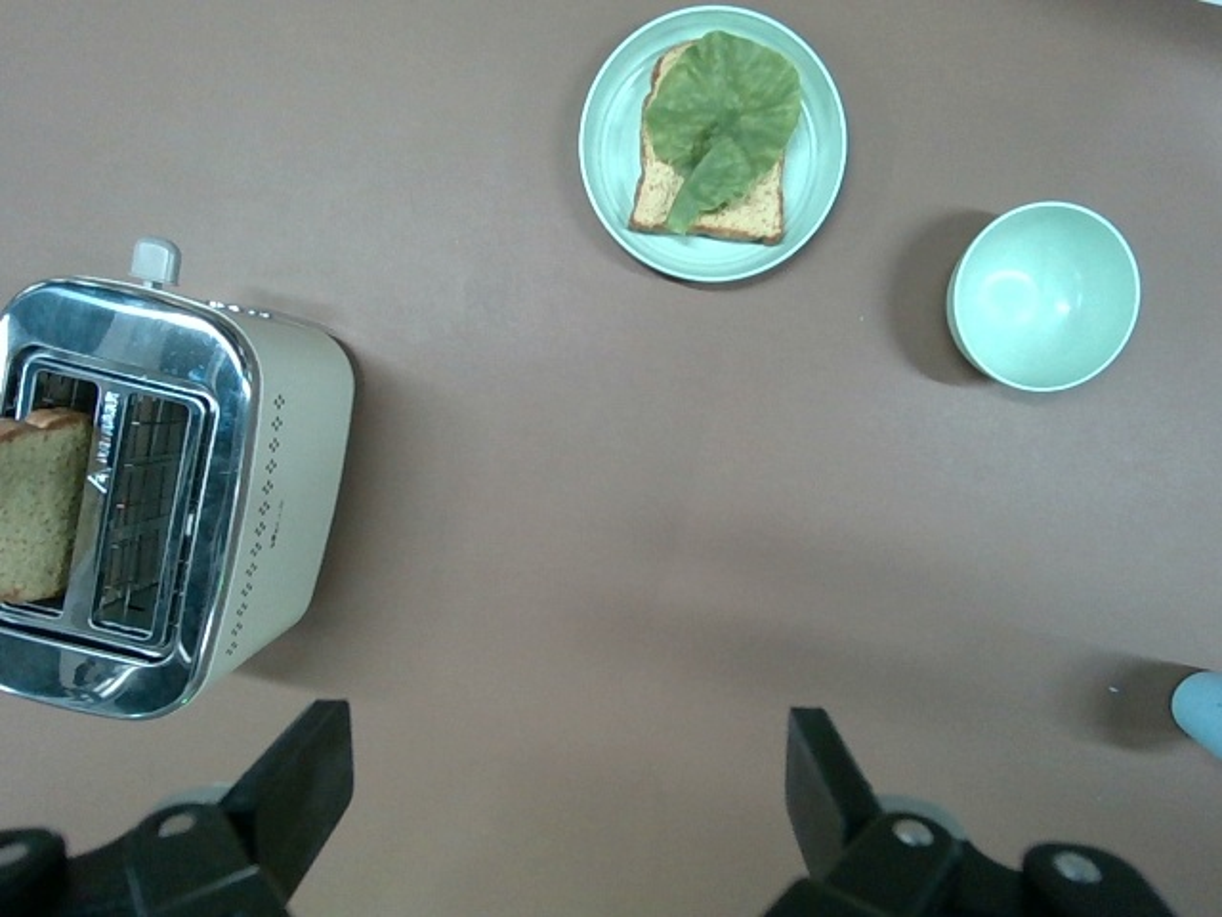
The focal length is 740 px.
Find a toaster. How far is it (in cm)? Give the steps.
Pixel: (218, 402)
Edge pixels: (176, 247), (176, 707)
Apparent span = 707 - 247 = 460 px
Physical span ≈ 28.3 cm
Depth = focal length × physical span / apparent span = 740 × 28.3 / 460 = 45.5 cm
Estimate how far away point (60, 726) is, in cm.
61.6
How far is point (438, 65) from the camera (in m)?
0.56
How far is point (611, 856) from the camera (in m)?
0.63
